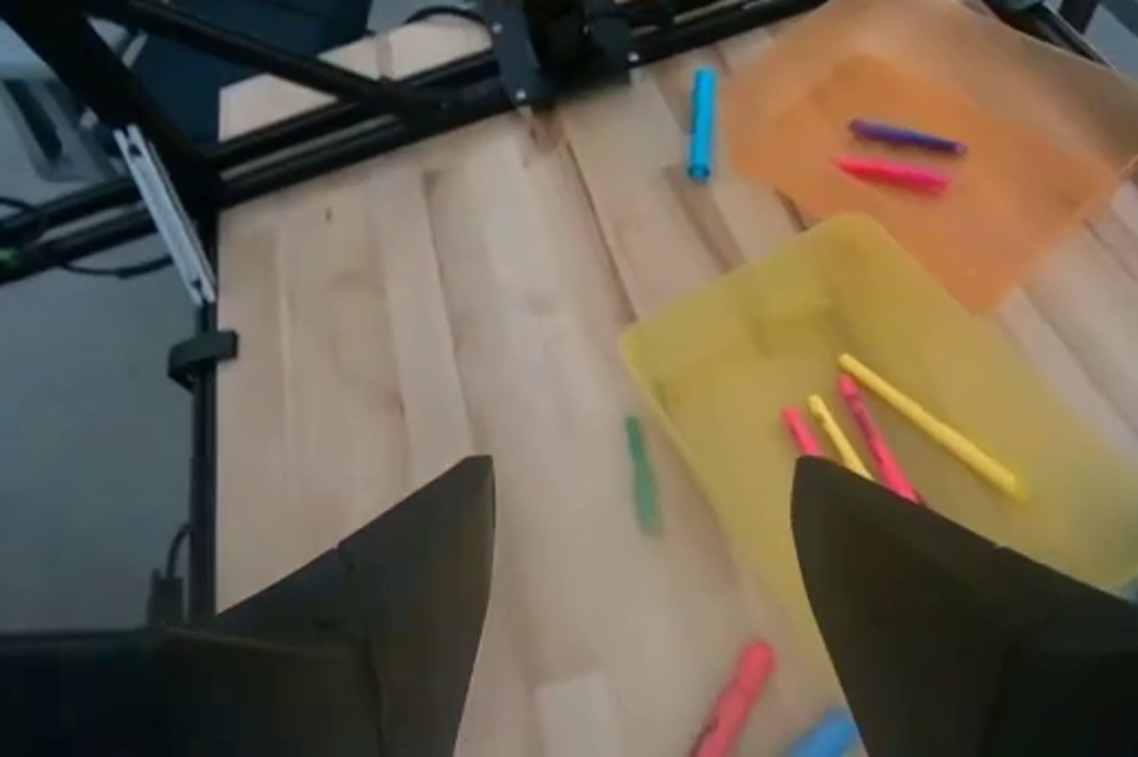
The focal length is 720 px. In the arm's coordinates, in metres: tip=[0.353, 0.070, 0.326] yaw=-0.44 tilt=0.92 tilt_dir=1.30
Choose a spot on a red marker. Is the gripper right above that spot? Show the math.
Red marker: pixel (751, 683)
Spot straight below the gripper: (726, 705)
Gap right in the picture ≈ 0.015 m
Gap up in the picture ≈ 0.011 m
Picture right, in the arm's axes = (cos(yaw), sin(yaw)) = (cos(-0.44), sin(-0.44)) = (0.905, -0.426)
Picture up, in the arm's axes = (-sin(yaw), cos(yaw)) = (0.426, 0.905)
Move = gap right · picture right + gap up · picture up = 0.015 · (0.905, -0.426) + 0.011 · (0.426, 0.905) = (0.018, 0.004) m
Goal = tip + move = (0.353, 0.070) + (0.018, 0.004) = (0.371, 0.074) m
Distance to move = √(0.018² + 0.004²) = 0.018 m
Lined up (within 0.02 m)? 0.018 < 0.02, so yes
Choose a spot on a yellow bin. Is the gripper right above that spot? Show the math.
Yellow bin: pixel (731, 353)
Spot straight below the gripper: (726, 705)
Gap right in the picture ≈ 0.025 m
Gap up in the picture ≈ 0.227 m
Picture right, in the arm's axes = (cos(yaw), sin(yaw)) = (cos(-0.44), sin(-0.44)) = (0.905, -0.426)
Picture up, in the arm's axes = (-sin(yaw), cos(yaw)) = (0.426, 0.905)
Move = gap right · picture right + gap up · picture up = 0.025 · (0.905, -0.426) + 0.227 · (0.426, 0.905) = (0.119, 0.195) m
Goal = tip + move = (0.353, 0.070) + (0.119, 0.195) = (0.472, 0.265) m
Distance to move = √(0.119² + 0.195²) = 0.228 m
Lined up (within 0.02 m)? 0.228 ≥ 0.02, so no
